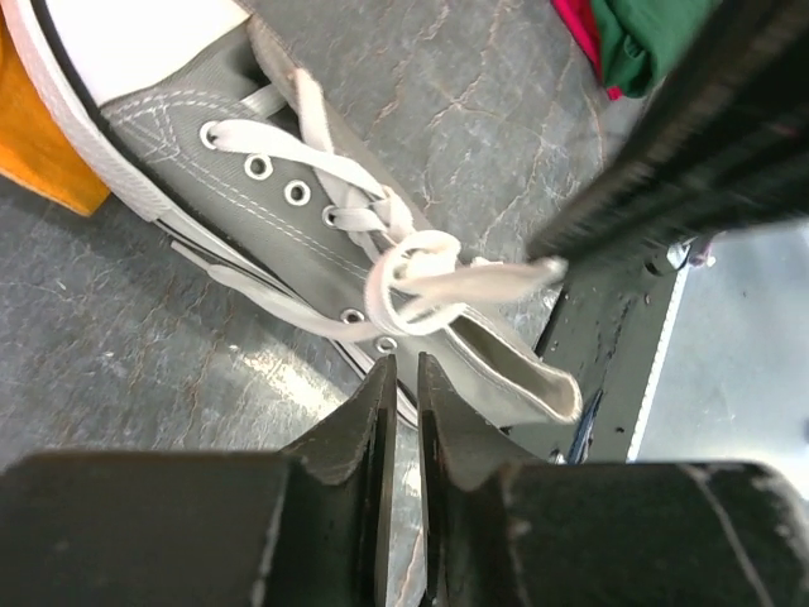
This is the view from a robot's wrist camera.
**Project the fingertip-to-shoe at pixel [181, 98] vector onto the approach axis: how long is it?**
6.7cm.

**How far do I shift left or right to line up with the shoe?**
Left: 7.0cm.

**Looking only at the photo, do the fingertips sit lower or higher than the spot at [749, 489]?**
Higher.

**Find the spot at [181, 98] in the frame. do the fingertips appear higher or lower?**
Lower.

